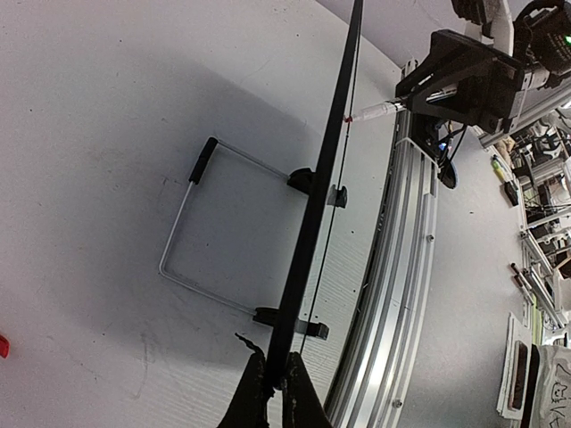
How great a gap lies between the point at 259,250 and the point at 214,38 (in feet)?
1.00

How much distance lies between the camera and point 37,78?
0.24 m

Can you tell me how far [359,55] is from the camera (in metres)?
0.55

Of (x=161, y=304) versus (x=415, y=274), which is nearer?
(x=161, y=304)

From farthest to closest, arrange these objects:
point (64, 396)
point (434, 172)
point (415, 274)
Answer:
point (434, 172) → point (415, 274) → point (64, 396)

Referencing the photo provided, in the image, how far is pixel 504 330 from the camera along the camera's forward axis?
0.48m

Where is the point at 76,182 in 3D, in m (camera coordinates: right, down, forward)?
(-0.186, -0.024, 0.238)

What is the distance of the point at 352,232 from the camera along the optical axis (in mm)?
370

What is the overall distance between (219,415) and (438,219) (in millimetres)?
439

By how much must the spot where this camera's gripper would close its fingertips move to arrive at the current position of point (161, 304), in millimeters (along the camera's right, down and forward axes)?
(-101, 31, 146)

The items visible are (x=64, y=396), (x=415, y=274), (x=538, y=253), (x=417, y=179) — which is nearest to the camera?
(x=64, y=396)

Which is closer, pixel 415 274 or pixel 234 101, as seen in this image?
pixel 234 101

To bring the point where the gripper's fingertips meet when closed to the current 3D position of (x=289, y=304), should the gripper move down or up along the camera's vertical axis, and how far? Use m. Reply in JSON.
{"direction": "up", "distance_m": 0.025}

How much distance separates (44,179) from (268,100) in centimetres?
28.5

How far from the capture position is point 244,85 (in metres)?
0.37

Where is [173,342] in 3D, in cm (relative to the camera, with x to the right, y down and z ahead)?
(-8.9, 11.5, 23.2)

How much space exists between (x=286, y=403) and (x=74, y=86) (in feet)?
1.15

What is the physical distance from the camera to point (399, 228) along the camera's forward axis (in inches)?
15.71

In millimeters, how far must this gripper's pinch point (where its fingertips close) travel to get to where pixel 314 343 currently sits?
220

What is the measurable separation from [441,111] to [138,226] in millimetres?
275

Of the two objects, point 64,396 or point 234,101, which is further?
point 234,101

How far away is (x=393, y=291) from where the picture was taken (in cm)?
35.3

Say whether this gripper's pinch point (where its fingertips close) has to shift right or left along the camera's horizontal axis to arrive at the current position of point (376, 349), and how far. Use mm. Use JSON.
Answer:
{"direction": "right", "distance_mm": 114}

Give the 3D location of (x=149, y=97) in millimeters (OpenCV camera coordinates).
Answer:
(-143, -124, 303)

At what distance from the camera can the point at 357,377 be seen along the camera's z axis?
288mm

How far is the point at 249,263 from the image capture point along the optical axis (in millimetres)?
292

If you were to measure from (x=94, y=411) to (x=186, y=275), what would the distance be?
0.15 metres
